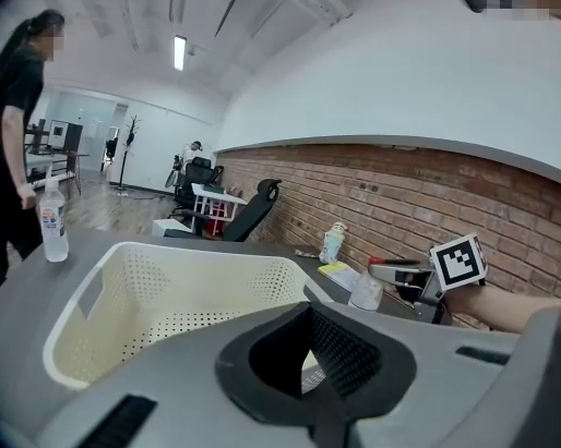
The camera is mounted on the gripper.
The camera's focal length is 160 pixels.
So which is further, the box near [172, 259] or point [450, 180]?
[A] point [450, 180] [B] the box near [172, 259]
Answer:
A
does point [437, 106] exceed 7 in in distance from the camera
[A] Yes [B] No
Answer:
A
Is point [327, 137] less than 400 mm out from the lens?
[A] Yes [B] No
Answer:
B
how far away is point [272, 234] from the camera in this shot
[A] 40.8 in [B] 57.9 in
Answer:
B
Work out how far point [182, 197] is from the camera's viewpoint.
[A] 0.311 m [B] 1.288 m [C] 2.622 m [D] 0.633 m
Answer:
C
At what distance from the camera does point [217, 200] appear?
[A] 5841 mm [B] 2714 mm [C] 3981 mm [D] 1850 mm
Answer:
D
